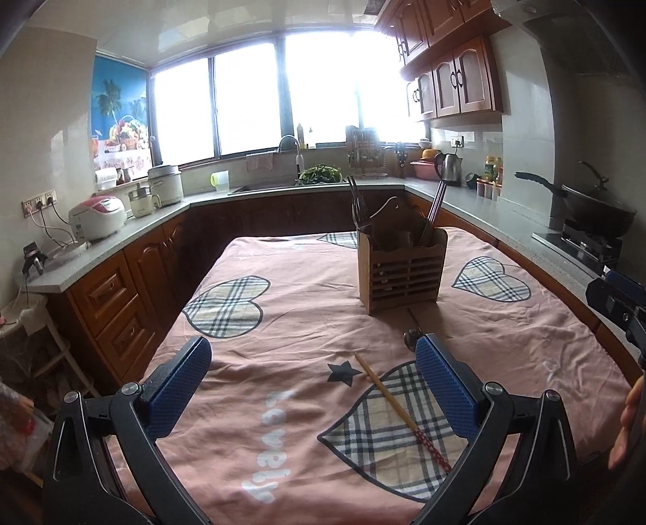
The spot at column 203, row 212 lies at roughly 1.6 m from the camera.
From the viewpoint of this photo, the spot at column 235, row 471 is 0.2 m away.
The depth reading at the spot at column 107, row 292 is 0.8 m.
